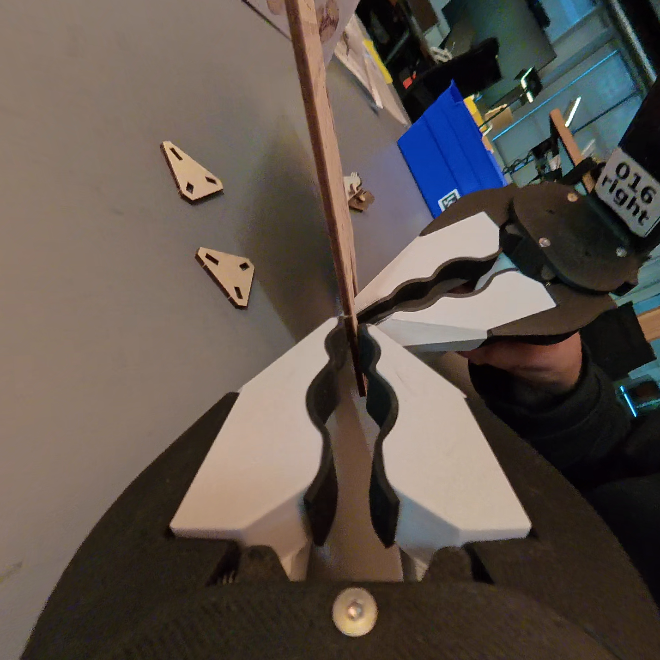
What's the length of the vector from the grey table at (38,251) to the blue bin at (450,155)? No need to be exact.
53 centimeters
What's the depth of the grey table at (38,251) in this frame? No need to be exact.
12 centimeters
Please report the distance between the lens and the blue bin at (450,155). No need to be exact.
53 centimeters
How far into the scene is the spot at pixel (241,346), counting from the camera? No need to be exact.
16 centimeters
